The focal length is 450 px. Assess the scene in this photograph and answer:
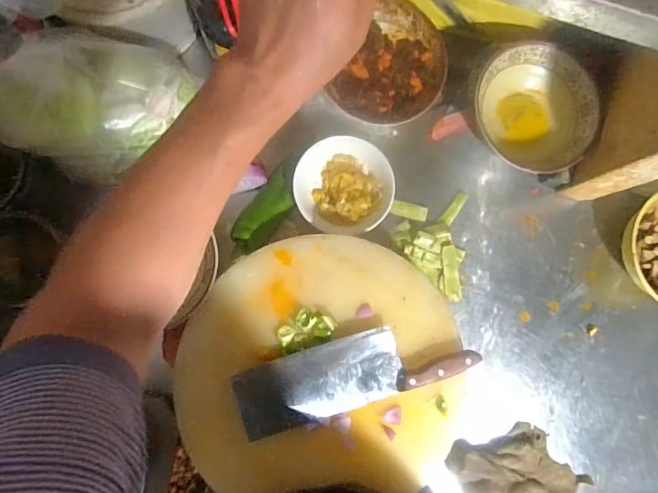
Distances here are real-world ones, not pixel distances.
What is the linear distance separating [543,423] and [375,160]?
0.507 metres

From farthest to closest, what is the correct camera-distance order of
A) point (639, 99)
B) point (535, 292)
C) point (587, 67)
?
point (535, 292), point (587, 67), point (639, 99)

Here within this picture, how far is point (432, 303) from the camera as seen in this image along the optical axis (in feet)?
2.097

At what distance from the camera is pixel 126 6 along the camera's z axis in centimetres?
52.5

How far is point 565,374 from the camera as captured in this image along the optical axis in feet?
2.372

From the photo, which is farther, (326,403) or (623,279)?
(623,279)

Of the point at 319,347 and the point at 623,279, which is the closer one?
the point at 319,347

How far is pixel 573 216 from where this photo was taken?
29.25 inches

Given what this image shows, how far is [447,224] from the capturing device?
711 millimetres

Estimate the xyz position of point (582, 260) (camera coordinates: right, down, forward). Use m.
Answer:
(0.425, 0.025, 0.736)

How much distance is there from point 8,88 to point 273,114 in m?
0.326

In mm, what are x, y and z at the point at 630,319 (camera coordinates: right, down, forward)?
(512, 124, 740)

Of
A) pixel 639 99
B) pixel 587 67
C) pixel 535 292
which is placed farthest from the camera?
pixel 535 292

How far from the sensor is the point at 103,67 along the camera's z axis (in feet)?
1.717

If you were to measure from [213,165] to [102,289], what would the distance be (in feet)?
0.390

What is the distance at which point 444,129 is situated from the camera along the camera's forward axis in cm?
72.3

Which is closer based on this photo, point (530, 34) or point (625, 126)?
point (625, 126)

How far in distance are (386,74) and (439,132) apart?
128 millimetres

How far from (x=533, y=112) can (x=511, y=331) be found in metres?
0.352

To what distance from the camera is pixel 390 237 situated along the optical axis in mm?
711

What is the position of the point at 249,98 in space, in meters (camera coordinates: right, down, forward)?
(-0.057, -0.107, 0.328)

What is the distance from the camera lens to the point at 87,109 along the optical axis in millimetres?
541

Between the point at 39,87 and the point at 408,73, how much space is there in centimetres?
47.8
